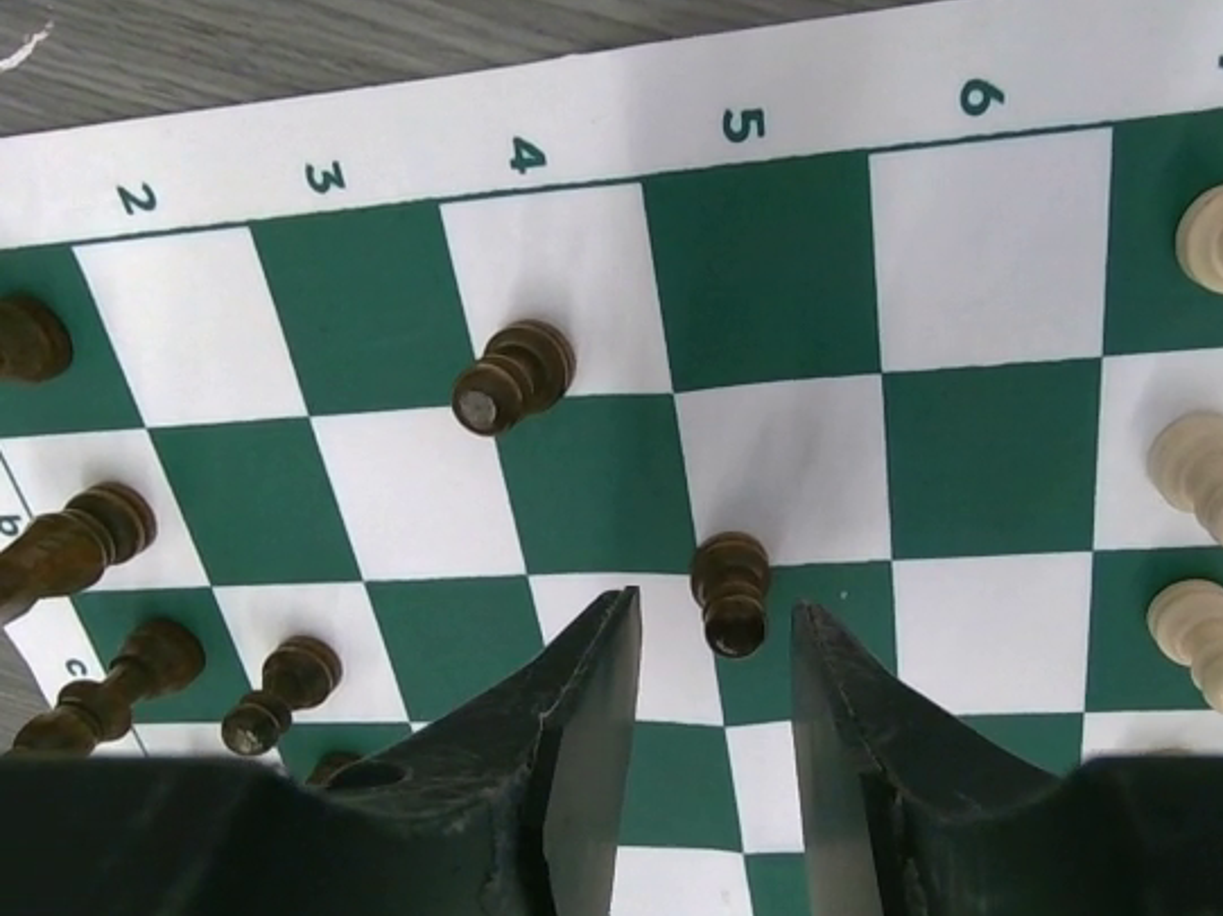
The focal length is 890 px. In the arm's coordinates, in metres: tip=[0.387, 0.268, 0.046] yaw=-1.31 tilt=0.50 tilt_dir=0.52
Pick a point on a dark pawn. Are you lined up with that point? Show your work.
Dark pawn: at (729, 593)
Going straight down, the gripper lands at: (711, 614)
Offset right in the picture ≈ 0.001 m
Offset up in the picture ≈ 0.002 m
Picture right, in the arm's axes = (cos(yaw), sin(yaw)) = (cos(-1.31), sin(-1.31)) = (0.258, -0.966)
Picture up, in the arm's axes = (-sin(yaw), cos(yaw)) = (0.966, 0.258)
Move = offset right * picture right + offset up * picture up = 0.001 * (0.258, -0.966) + 0.002 * (0.966, 0.258) = (0.002, 0.000) m
Goal = tip + move = (0.387, 0.268) + (0.002, 0.000) = (0.389, 0.268) m
Distance to move = sqrt(0.002^2 + 0.000^2) = 0.002 m
Lined up (within 0.02 m)? 0.002 < 0.02, so yes
